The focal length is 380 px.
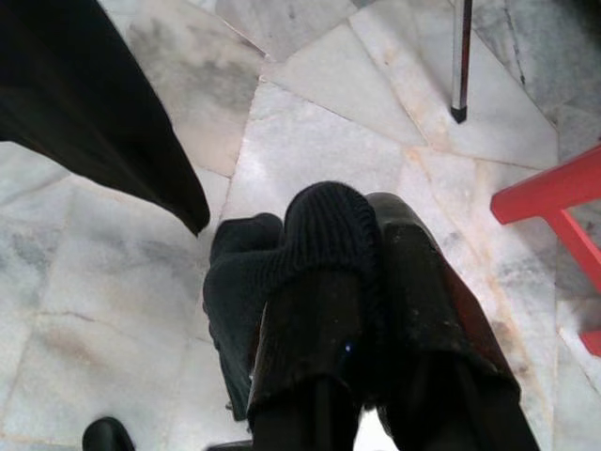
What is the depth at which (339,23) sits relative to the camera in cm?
84.9

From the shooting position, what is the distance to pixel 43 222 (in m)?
0.709

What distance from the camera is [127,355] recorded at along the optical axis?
2.126 ft

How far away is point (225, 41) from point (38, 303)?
0.636m

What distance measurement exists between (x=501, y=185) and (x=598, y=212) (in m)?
0.197

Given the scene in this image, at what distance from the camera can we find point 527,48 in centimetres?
85.4

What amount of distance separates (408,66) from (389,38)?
8.2 cm

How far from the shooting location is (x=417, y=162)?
76.6 centimetres

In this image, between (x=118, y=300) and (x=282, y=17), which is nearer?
(x=118, y=300)

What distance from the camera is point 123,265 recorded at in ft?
2.259

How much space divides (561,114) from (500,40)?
0.212 metres

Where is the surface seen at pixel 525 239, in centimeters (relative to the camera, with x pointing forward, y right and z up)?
(73.4, 43.6, -3.7)

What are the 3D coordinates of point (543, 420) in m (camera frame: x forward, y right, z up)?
(0.656, 0.421, -0.348)

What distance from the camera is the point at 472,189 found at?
756mm

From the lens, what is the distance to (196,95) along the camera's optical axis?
78.9cm

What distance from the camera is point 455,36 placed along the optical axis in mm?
675

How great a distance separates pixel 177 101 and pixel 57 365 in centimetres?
53.6

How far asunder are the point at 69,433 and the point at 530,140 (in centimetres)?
101.5

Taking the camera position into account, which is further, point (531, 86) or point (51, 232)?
point (531, 86)

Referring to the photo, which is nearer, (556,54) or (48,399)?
(48,399)

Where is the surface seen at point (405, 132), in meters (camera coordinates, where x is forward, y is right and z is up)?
(0.782, 0.215, 0.179)
